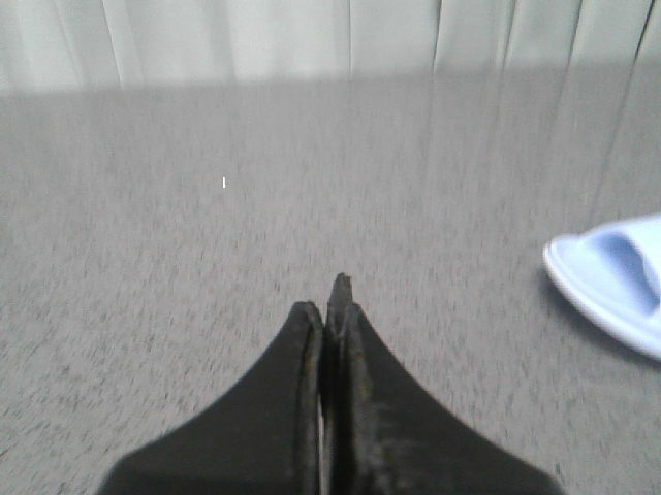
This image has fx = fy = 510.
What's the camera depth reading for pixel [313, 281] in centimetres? 36.3 centimeters
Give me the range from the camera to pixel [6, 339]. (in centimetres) 32.6 centimeters
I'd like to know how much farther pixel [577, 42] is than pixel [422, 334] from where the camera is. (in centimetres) 40.3 centimeters
